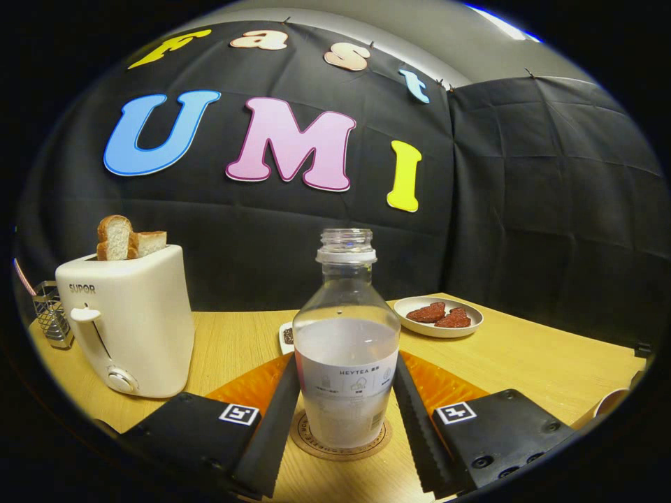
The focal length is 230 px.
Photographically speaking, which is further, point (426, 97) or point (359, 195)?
point (426, 97)

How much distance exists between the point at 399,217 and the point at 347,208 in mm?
217

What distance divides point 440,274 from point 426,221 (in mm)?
294

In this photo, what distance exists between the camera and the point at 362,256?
0.113 m

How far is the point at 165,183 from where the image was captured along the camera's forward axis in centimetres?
39.0

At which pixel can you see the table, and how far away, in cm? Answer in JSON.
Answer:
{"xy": [527, 363], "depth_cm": 23.3}

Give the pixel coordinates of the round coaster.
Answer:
(341,454)

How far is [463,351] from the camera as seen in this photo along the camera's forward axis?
312 mm

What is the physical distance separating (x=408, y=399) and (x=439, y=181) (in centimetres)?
98.4

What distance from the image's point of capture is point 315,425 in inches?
4.50

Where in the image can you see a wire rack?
(52, 314)

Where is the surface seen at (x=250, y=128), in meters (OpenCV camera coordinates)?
(-0.220, -0.358, 0.472)

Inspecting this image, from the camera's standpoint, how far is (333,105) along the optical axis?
579 millimetres

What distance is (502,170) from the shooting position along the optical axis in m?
0.778

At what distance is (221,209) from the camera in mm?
468

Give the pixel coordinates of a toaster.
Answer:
[128, 321]

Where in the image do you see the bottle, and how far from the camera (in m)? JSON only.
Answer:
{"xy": [346, 349], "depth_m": 0.100}

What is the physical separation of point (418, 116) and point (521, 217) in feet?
2.196

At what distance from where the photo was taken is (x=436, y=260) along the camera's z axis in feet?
2.937

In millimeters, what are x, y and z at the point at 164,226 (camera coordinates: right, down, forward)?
(-382, -69, 403)

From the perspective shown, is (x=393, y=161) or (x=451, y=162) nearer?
(x=393, y=161)

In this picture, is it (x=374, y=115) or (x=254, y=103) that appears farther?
(x=374, y=115)

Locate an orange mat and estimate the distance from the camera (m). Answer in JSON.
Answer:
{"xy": [435, 381], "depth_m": 0.091}
